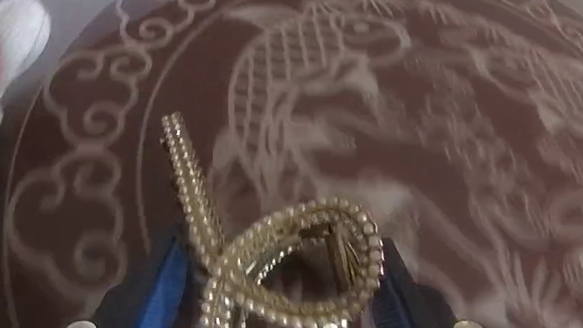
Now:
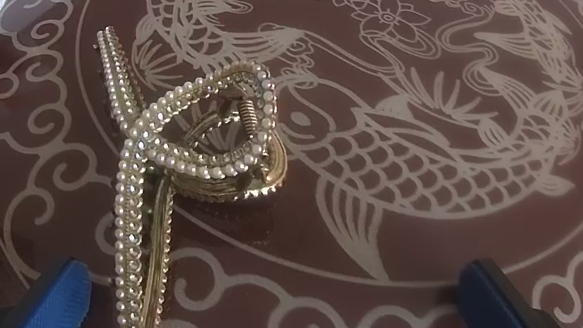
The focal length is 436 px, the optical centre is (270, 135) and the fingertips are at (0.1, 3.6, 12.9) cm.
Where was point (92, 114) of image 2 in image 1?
[151, 265]
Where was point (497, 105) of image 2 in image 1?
out of view
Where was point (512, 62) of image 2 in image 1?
out of view
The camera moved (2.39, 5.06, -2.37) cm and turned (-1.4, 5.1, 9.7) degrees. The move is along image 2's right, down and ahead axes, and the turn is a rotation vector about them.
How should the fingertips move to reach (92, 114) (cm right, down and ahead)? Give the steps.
In image 1: (151, 265)
Lens distortion: small
Corrected for the turn = (151, 265) rotated by (1.4, -5.1, -9.7) degrees = (133, 279)
Shift in y = 279 - 114 = 165 px
Pixels from centre = 279 - 135 = 144 px
Depth = (focal length * move down - pixels from centre * move ahead) / shift = (436 * 5.06 - 144 * (-2.37)) / 165 = (2206.16 - (-341.28)) / 165 = 2547.44 / 165 = 15.4 cm
Right of the camera: about -6.8 cm
Down from the camera: about -0.8 cm
Offset = (right, down, depth) - fingertips = (-6.8, -0.8, 15.4) - (0.1, 3.6, 12.9) = (-6.9, -4.4, 2.5) cm
Would the fingertips close on that exact spot? no
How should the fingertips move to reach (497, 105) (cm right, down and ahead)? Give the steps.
In image 1: out of view, so can't triangulate
Depth by eye: about 14.9 cm
Right of the camera: about 8.6 cm
Down from the camera: about -1.1 cm
Offset = (right, down, depth) - fingertips = (8.6, -1.1, 14.9) - (0.1, 3.6, 12.9) = (8.5, -4.7, 2.0) cm
Would the fingertips close on that exact spot? no
